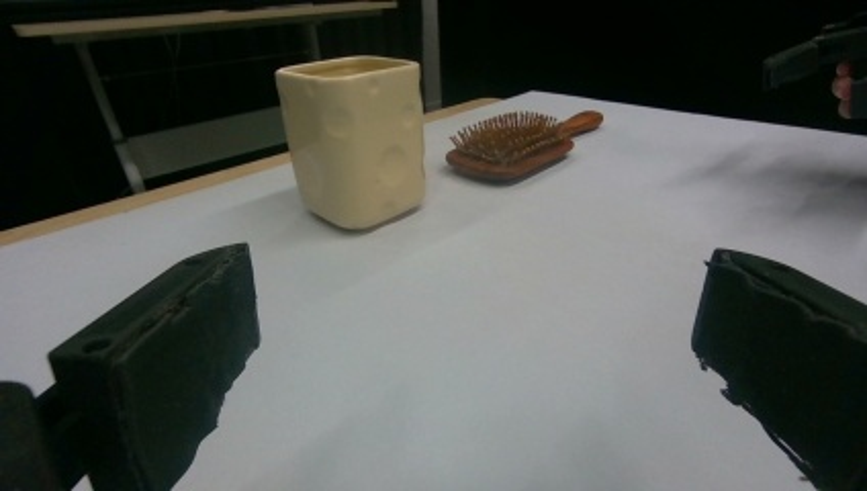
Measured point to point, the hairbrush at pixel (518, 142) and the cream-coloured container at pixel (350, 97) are 19.5 cm apart.
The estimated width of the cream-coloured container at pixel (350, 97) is 9.8 cm.
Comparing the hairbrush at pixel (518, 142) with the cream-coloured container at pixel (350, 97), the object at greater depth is the hairbrush.
